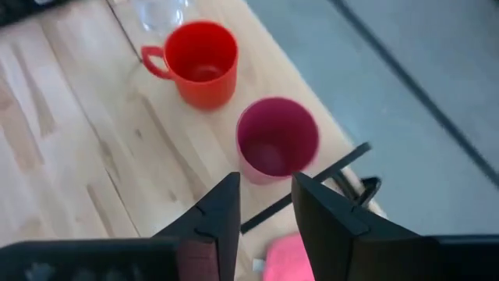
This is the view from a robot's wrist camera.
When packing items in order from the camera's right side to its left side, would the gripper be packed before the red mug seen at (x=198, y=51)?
Yes.
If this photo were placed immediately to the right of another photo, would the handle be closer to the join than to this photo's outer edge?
Yes.
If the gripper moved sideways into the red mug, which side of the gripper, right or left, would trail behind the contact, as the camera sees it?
Right.
